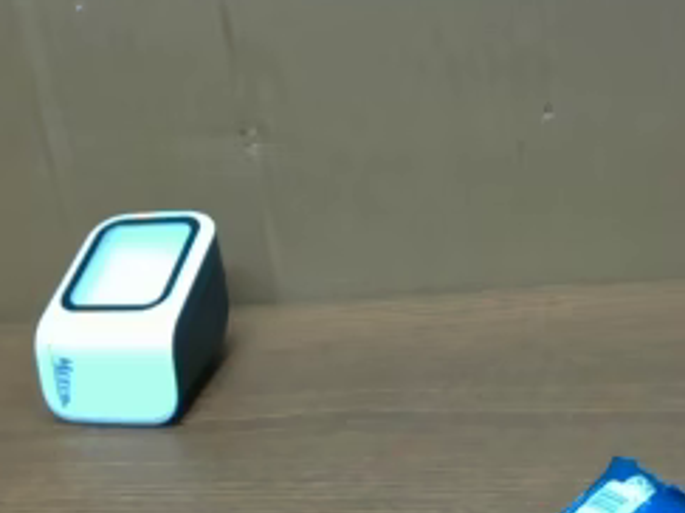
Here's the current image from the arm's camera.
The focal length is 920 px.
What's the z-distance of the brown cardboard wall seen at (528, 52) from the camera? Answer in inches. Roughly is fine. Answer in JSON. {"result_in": 23}
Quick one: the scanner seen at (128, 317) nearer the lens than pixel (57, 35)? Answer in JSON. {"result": true}
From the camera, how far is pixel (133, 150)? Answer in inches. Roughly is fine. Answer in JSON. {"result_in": 25}
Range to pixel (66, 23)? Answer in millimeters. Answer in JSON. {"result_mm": 614}
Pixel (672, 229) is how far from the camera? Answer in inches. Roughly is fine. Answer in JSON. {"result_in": 24}
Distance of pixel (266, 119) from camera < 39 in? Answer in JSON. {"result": true}
